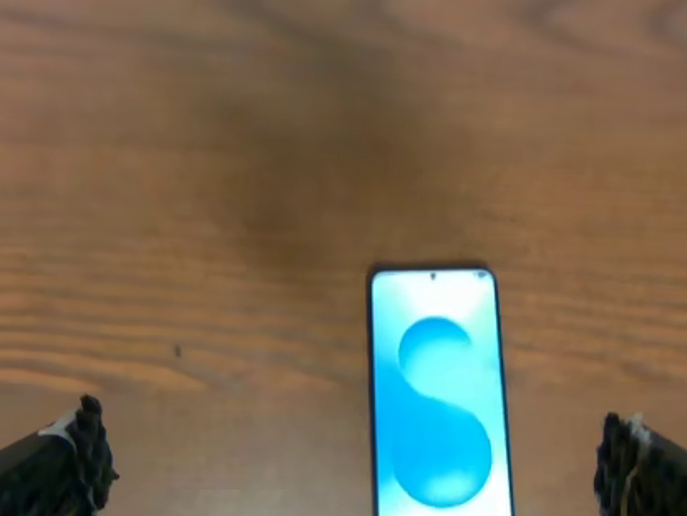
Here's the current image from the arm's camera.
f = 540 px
Q1. how far is the phone in front of gripper along the direction its pointing
(in millimeters)
A1. 169

Q2. In the left-right direction, how far is the phone from the fingers (millimeters)? Positive means left.
A2. -44

